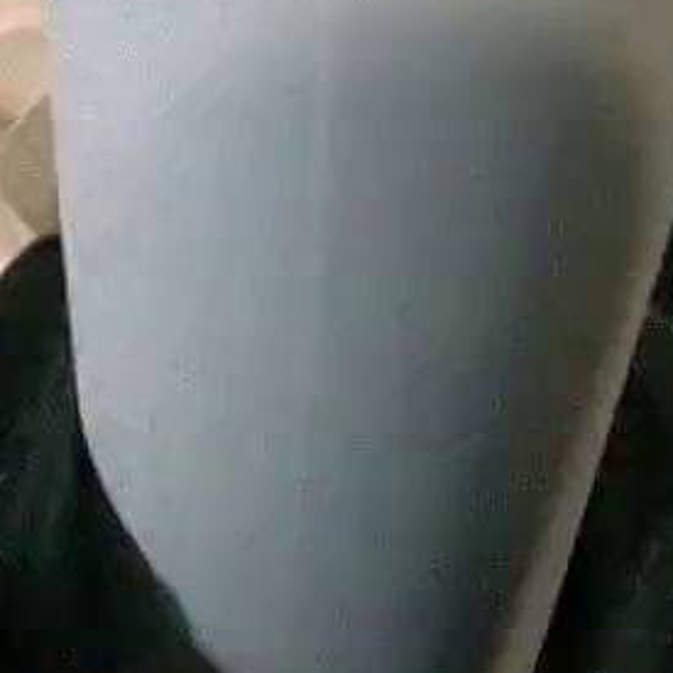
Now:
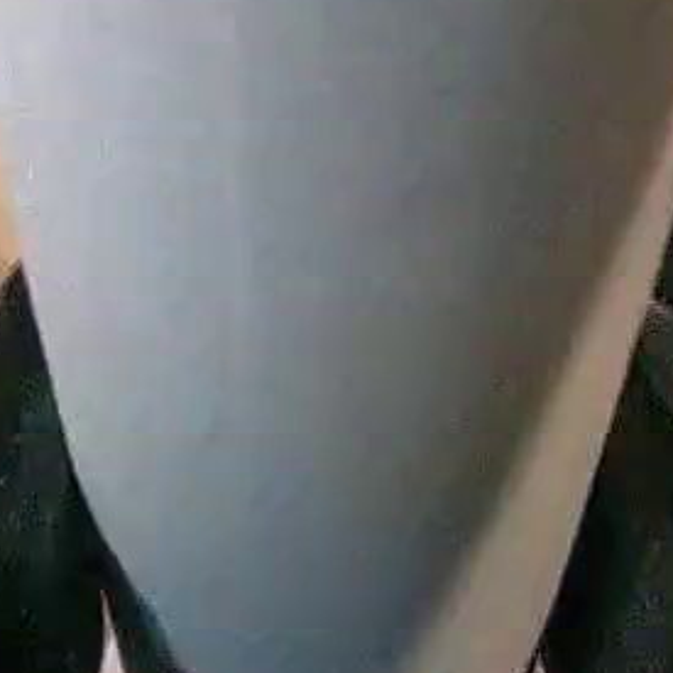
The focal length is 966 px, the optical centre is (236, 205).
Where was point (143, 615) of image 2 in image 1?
on the gripper
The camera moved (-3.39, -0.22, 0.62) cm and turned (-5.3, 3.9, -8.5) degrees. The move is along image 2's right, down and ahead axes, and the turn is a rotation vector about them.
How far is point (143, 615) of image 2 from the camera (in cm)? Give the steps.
Match in image 1: it moves with the camera, so can't triangulate
Estimated depth: about 7.5 cm
